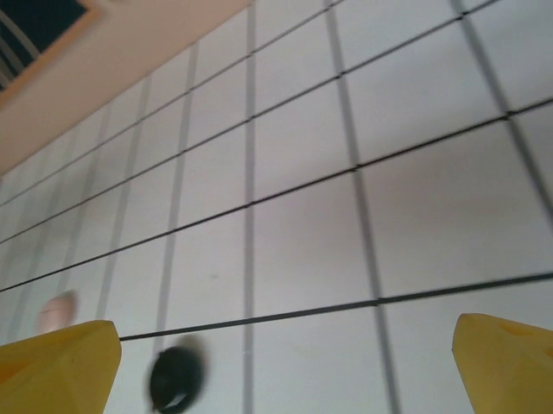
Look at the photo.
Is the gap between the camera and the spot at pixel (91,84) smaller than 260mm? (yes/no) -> no
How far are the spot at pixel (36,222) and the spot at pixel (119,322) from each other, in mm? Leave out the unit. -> 336
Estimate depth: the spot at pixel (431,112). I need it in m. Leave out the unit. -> 0.241
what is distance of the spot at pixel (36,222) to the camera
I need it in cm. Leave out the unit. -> 56.0
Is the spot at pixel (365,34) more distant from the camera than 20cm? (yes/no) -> yes
